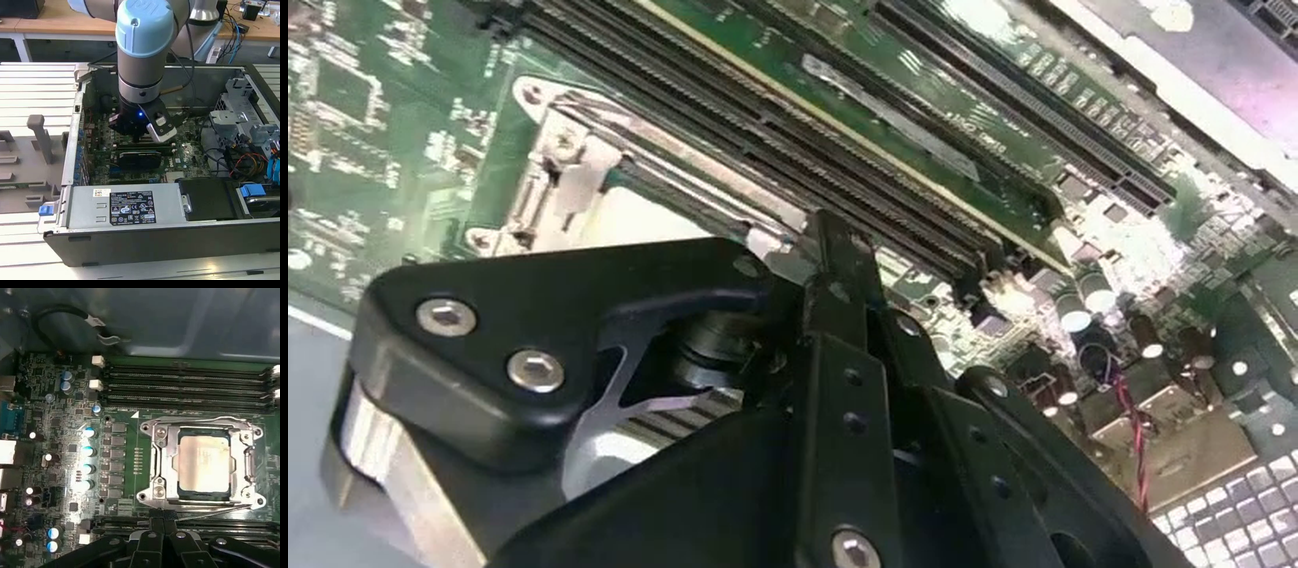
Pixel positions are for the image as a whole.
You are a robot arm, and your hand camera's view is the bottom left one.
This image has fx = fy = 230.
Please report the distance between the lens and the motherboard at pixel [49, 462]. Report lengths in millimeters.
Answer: 188 mm
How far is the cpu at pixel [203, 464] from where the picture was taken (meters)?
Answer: 0.18 m
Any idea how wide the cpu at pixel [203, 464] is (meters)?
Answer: 0.04 m
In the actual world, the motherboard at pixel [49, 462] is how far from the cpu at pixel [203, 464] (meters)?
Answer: 0.12 m
